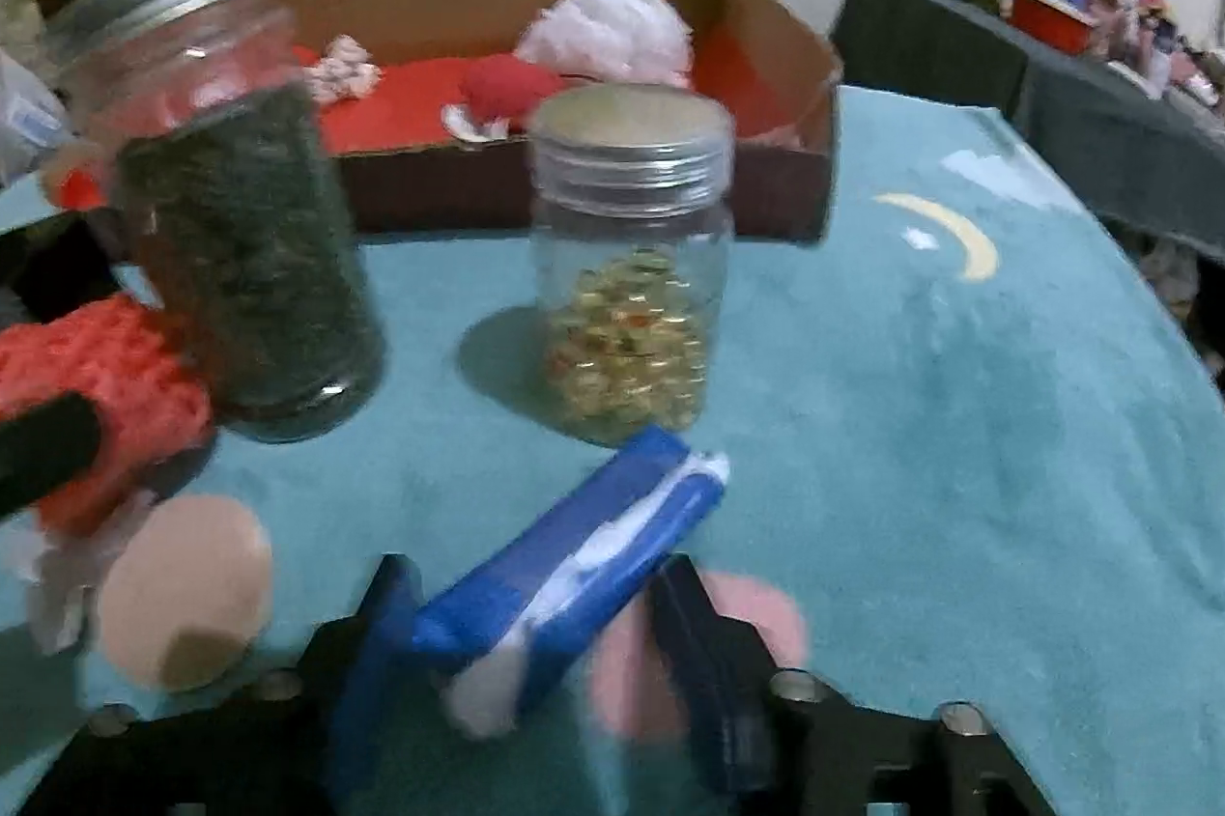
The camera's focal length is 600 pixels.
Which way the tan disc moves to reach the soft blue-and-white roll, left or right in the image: right.
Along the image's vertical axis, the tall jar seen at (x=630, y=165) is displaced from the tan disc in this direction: up.
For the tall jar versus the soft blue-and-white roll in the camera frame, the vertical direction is up.
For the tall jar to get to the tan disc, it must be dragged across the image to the left.
